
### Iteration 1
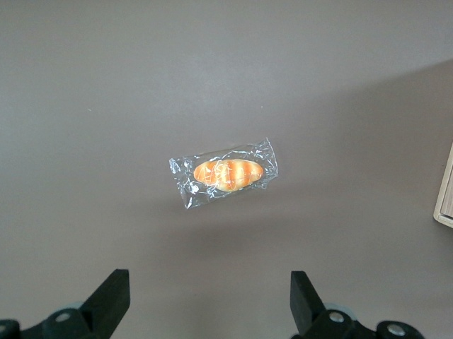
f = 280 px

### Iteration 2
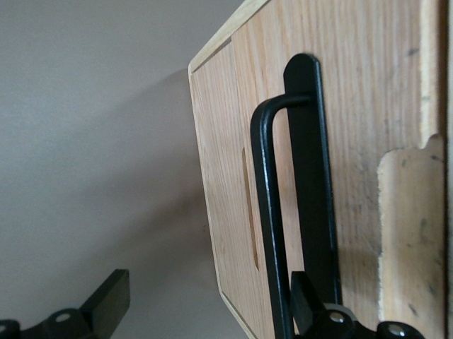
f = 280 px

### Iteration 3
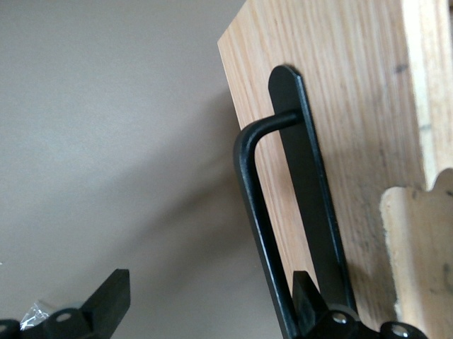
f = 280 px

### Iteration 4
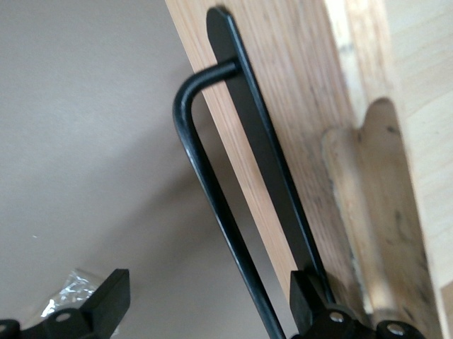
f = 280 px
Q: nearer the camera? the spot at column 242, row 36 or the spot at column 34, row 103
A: The spot at column 242, row 36.
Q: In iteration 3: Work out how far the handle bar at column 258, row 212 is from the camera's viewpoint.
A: ~120 mm.
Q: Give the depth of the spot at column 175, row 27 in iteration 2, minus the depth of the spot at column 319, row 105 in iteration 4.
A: 274 mm.
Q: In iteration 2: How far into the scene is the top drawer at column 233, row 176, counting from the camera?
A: ~290 mm.
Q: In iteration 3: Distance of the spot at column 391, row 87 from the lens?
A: ~85 mm.
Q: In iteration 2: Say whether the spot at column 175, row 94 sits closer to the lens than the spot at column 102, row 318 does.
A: No.
